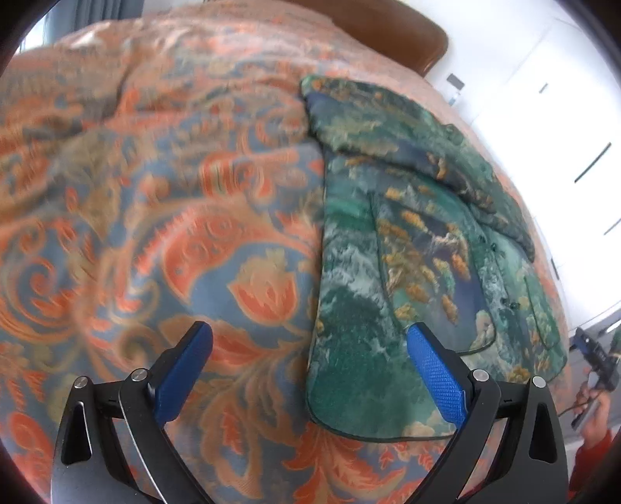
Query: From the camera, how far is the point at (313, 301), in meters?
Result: 0.144 m
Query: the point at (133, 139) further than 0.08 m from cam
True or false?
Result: true
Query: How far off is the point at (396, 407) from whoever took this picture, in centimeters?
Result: 10.4 cm
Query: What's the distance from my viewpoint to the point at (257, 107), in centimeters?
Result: 22.5 cm
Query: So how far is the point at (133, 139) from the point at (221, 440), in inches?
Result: 9.1 in
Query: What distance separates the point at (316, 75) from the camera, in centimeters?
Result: 30.5 cm
